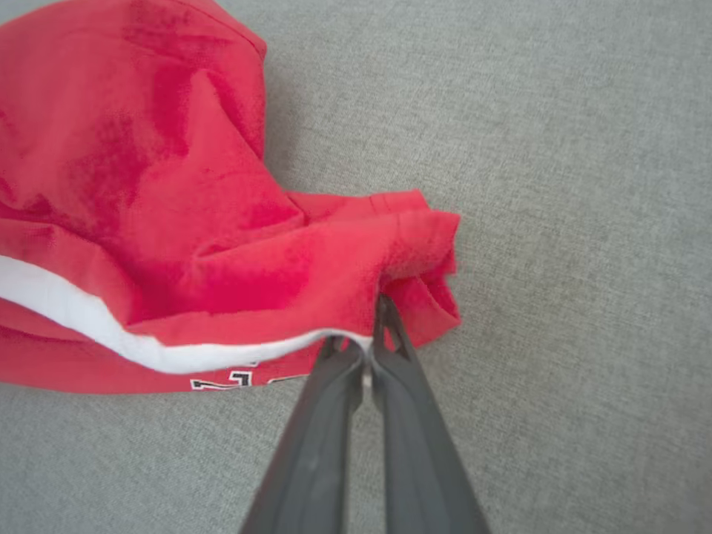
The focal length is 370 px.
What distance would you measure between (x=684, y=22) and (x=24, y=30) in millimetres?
291

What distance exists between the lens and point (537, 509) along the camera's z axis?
106 mm

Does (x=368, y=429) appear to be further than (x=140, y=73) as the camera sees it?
No

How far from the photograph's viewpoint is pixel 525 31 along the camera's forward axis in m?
0.169

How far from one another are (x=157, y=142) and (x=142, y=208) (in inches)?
1.10

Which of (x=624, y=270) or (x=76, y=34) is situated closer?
(x=624, y=270)

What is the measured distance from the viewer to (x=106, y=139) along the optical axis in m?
0.150

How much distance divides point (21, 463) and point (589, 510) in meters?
0.238

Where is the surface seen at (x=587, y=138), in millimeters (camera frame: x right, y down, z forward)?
(93, -52, 139)

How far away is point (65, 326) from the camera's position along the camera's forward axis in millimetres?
155

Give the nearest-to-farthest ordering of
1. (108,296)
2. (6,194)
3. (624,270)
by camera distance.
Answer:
1. (624,270)
2. (108,296)
3. (6,194)

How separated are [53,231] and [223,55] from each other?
10.3cm

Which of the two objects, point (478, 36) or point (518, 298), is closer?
point (518, 298)

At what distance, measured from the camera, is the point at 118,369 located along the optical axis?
0.155m

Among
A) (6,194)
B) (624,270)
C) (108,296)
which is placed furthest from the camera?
(6,194)

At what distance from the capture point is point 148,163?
6.08 inches

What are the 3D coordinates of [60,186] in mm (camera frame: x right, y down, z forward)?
(-121, -33, 151)

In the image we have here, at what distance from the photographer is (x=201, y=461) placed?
14.0cm

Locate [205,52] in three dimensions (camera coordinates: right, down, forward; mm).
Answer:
(-62, -88, 149)

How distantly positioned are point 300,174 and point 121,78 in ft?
0.258

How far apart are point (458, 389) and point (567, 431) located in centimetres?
3.5

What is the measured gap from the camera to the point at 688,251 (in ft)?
0.381

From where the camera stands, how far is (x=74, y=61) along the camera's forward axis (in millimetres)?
145
